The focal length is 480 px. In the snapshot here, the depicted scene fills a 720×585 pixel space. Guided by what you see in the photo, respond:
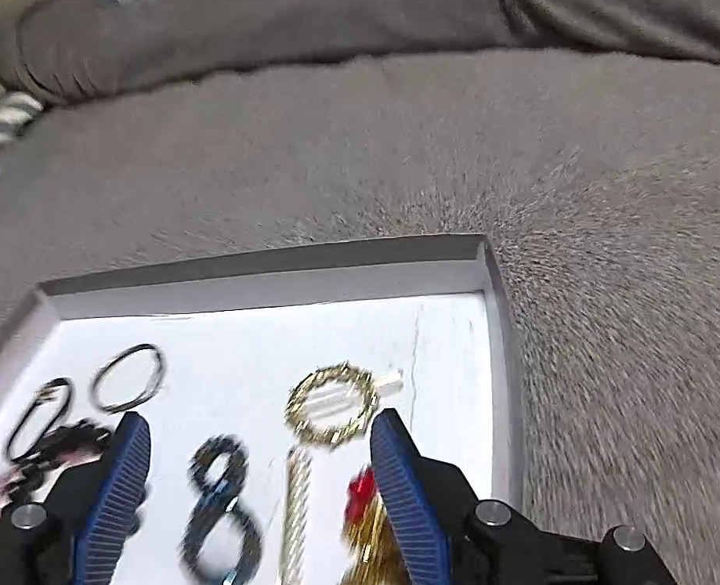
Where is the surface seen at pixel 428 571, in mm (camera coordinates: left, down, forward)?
(-15, 49, 75)

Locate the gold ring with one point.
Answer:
[331,409]

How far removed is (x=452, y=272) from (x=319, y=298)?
0.07m

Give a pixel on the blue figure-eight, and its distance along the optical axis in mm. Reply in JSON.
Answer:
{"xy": [223, 519], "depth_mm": 170}

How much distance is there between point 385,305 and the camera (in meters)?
0.24

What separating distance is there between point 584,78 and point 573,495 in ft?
1.37

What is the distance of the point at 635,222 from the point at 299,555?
9.83 inches

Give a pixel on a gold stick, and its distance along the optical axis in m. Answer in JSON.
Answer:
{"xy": [293, 528], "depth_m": 0.164}

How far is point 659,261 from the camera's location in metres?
0.23

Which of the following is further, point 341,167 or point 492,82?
point 492,82

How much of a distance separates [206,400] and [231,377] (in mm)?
17

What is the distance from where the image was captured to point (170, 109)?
1.974ft

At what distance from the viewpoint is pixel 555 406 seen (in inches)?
7.12

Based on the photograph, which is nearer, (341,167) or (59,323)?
(59,323)

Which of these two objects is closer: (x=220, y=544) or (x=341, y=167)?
(x=220, y=544)

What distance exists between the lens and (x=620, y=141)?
12.63 inches

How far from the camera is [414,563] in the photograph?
83 mm

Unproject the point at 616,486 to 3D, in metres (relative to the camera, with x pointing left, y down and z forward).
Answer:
(-0.097, 0.067, 0.147)

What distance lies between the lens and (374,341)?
0.748 ft

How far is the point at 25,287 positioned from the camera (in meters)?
0.34
